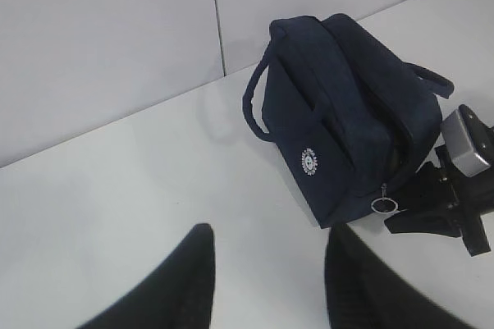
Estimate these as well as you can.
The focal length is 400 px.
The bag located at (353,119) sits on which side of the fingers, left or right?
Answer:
Right.
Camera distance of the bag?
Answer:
15.5 inches.
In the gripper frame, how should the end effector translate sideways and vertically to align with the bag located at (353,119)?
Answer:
3.3 inches to the right / 1.7 inches down.
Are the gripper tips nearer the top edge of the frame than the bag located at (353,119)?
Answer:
No.
